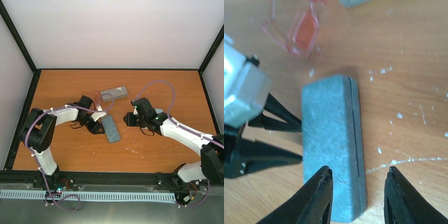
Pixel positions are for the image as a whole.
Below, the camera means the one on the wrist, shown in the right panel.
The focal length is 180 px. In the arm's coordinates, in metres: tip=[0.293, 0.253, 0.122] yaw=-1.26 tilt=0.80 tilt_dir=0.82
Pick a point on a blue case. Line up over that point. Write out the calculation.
Blue case: pixel (329, 135)
Going straight down, the gripper lands at: (408, 159)
Error right in the picture ~ -0.079 m
Error up in the picture ~ 0.026 m
Picture right, in the arm's axes = (cos(yaw), sin(yaw)) = (cos(-1.26), sin(-1.26)) = (0.306, -0.952)
Picture up, in the arm's axes = (-sin(yaw), cos(yaw)) = (0.952, 0.306)
Move = error right * picture right + error up * picture up = -0.079 * (0.306, -0.952) + 0.026 * (0.952, 0.306) = (0.001, 0.083) m
Target = tip + move = (0.293, 0.253) + (0.001, 0.083) = (0.294, 0.336) m
Length of the move = sqrt(0.001**2 + 0.083**2) = 0.083 m
Lined up before moving (within 0.02 m)? 0.083 >= 0.02, so no
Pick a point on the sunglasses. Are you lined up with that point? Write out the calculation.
Sunglasses: pixel (297, 32)
Going straight down, the gripper lands at: (408, 159)
Error right in the picture ~ -0.174 m
Error up in the picture ~ 0.205 m
Picture right, in the arm's axes = (cos(yaw), sin(yaw)) = (cos(-1.26), sin(-1.26)) = (0.306, -0.952)
Picture up, in the arm's axes = (-sin(yaw), cos(yaw)) = (0.952, 0.306)
Move = error right * picture right + error up * picture up = -0.174 * (0.306, -0.952) + 0.205 * (0.952, 0.306) = (0.142, 0.228) m
Target = tip + move = (0.293, 0.253) + (0.142, 0.228) = (0.435, 0.481) m
Length of the move = sqrt(0.142**2 + 0.228**2) = 0.269 m
Lined up (within 0.02 m)? 0.269 >= 0.02, so no
